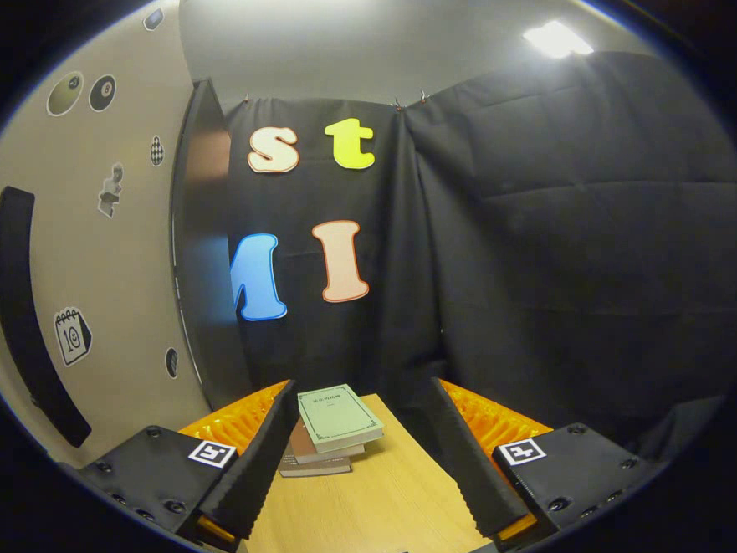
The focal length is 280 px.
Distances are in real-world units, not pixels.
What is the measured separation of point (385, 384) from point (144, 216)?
2.947ft

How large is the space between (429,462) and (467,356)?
15.20 inches

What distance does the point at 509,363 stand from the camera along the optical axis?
2.140 ft

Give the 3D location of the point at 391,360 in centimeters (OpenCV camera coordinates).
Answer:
(8.2, 33.1, 88.2)

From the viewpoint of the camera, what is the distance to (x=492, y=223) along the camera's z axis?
27.41 inches

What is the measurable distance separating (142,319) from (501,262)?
787mm

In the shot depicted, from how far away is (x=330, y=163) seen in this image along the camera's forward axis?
2.843 ft

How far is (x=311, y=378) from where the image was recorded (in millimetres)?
810

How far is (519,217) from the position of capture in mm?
629

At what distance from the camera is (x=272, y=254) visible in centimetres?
79.0

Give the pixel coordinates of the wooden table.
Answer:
[369, 510]

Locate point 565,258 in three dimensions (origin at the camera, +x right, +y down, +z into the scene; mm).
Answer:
(492, -48, 539)

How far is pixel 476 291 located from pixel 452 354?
0.237 meters

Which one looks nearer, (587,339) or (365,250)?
(587,339)

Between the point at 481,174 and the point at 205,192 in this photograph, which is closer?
the point at 205,192

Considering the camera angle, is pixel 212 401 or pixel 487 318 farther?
pixel 487 318

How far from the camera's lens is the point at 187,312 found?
1.025 ft

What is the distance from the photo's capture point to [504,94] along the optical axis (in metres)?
0.593
